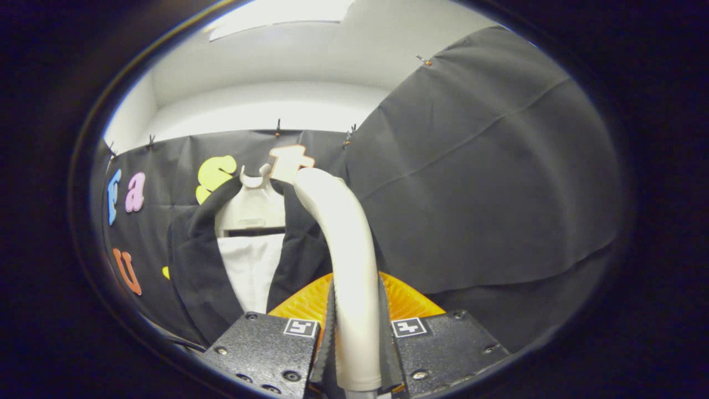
- camera depth of the spot at (356, 269): 10.2 centimeters
- distance the spot at (356, 269) to the white shirt at (252, 271): 20.1 centimeters
- line length the garment steamer at (343, 244) to the spot at (305, 279): 14.6 centimeters
- depth at the garment steamer at (343, 244): 11.0 centimeters
- distance camera to the spot at (441, 259): 36.8 centimeters
- the white shirt at (252, 271) depth estimate: 20.8 centimeters
- distance from camera to the spot at (493, 278): 25.5 centimeters
- the spot at (234, 264) ↔ the spot at (273, 265) distance: 6.7 centimeters
